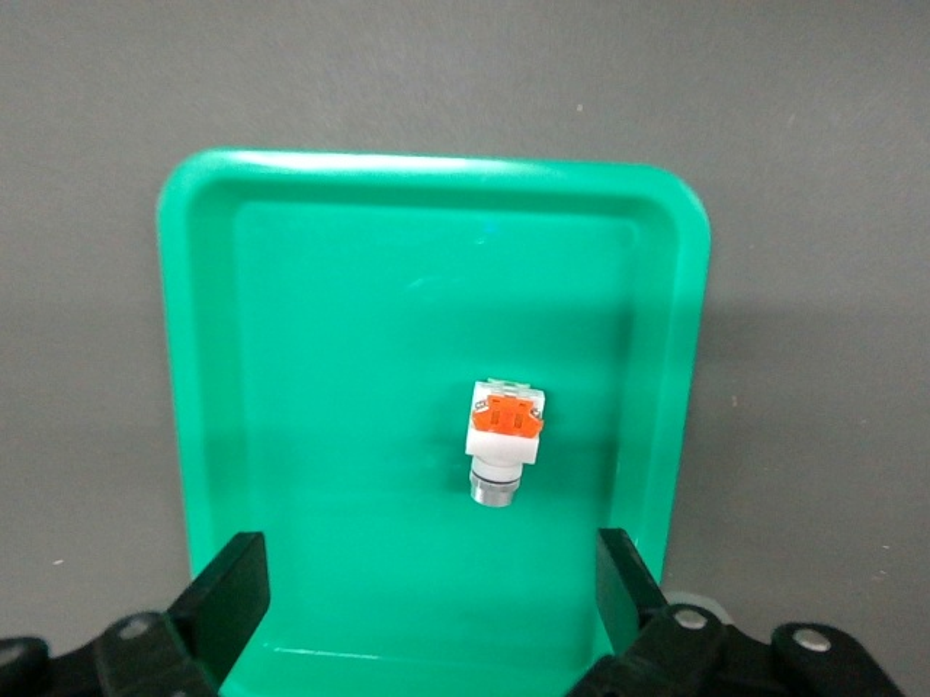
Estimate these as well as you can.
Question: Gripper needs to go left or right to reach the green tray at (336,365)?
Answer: left

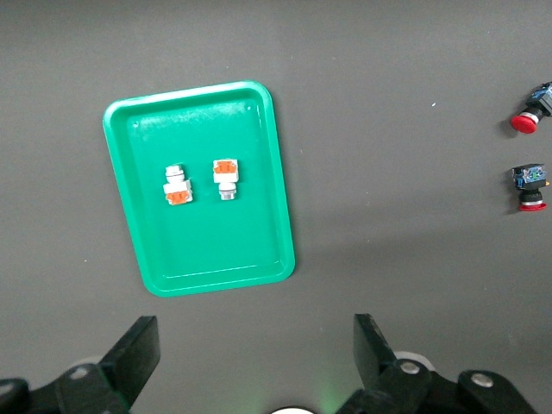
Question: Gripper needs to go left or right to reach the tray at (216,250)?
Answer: left

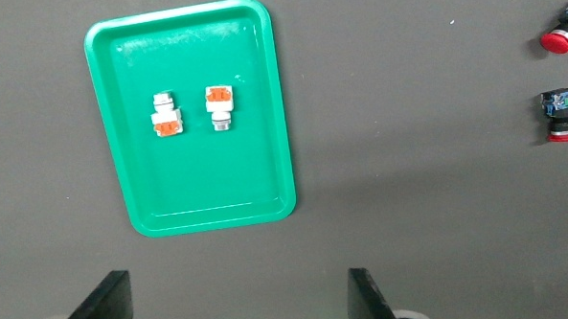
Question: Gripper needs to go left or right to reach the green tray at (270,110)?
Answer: right

